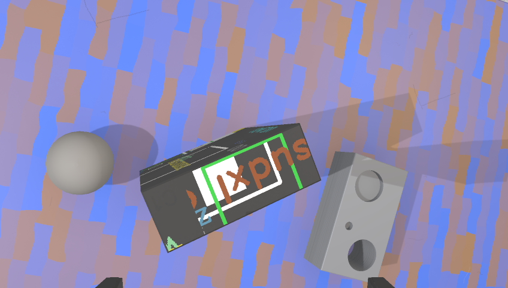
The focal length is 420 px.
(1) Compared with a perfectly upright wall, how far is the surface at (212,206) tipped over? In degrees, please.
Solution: 90
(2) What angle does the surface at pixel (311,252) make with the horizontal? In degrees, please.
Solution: 90
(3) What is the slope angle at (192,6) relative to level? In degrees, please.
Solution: 0
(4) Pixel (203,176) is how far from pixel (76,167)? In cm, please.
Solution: 10
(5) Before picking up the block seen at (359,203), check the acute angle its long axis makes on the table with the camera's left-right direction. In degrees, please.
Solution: 72
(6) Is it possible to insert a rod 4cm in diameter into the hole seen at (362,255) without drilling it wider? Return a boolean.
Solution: false
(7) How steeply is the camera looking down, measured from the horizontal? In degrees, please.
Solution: 74
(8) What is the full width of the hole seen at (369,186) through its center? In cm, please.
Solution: 2
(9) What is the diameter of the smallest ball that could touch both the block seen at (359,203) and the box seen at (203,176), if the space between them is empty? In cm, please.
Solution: 6
